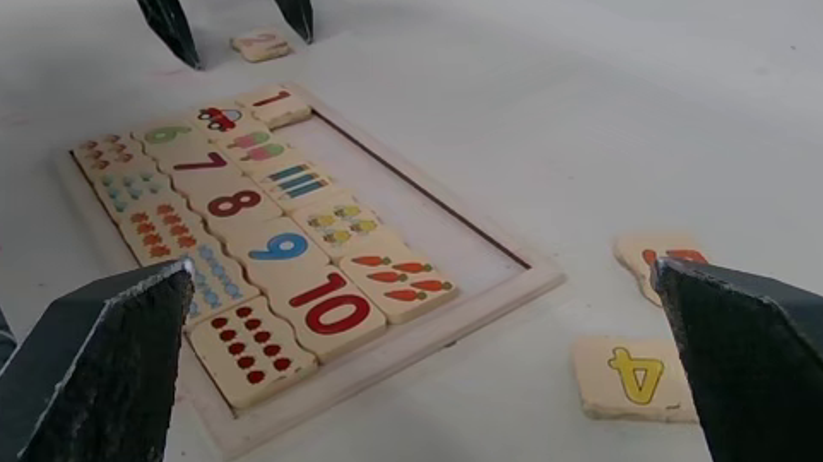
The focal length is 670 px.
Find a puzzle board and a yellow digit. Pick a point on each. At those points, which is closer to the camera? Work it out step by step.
Puzzle board: at (377, 230), depth ≈ 25.4 cm
Yellow digit: at (639, 372), depth ≈ 19.5 cm
Comparison: 19.5 < 25.4
Answer: yellow digit
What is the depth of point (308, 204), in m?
0.269
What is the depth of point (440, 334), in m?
0.213
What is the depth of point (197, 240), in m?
0.251
